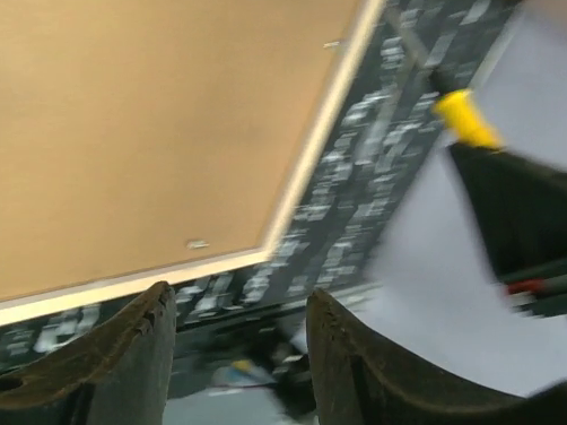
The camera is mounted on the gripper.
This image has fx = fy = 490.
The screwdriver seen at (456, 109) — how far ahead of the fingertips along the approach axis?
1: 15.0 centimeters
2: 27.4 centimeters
1
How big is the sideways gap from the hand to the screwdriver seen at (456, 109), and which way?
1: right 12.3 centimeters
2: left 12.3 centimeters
1
